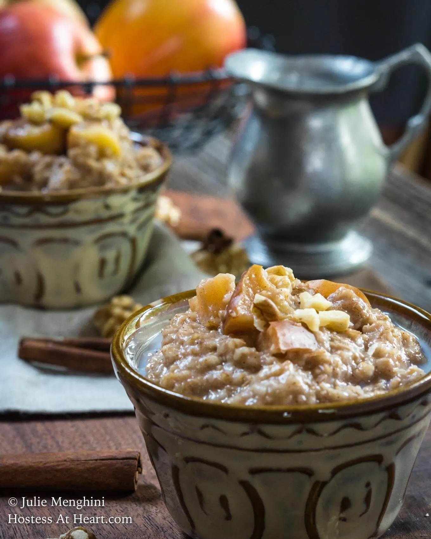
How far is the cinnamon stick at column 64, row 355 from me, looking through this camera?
The cinnamon stick at column 64, row 355 sits about 48.9 cm away.
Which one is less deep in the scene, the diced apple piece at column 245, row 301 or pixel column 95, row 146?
The diced apple piece at column 245, row 301, by the look of it.
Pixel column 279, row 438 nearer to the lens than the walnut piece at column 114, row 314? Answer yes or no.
yes
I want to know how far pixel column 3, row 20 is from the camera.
About 63.8 cm.
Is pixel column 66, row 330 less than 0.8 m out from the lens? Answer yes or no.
yes
